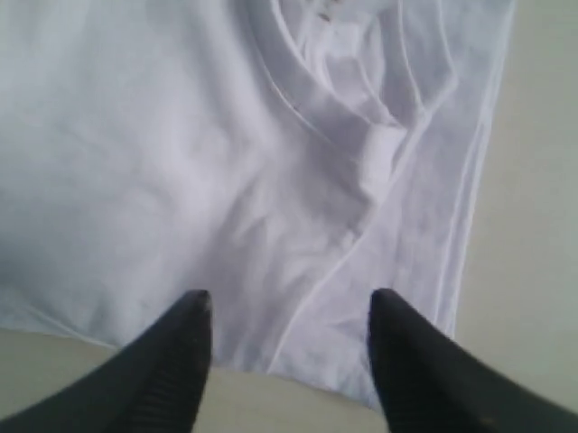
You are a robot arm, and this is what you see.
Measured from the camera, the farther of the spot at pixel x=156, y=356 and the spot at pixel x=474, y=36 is the spot at pixel x=474, y=36.
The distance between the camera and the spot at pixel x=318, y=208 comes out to 20.7 cm.
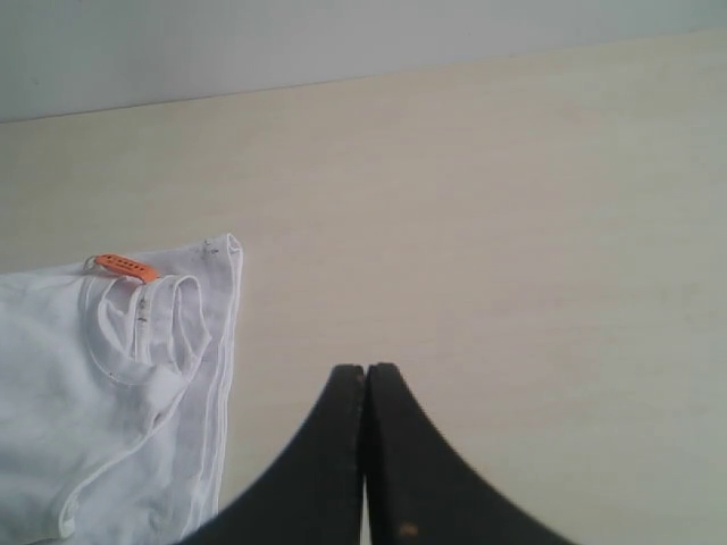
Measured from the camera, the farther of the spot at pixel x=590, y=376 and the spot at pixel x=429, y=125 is the spot at pixel x=429, y=125.
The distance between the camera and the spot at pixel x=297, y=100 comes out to 62.4 cm.
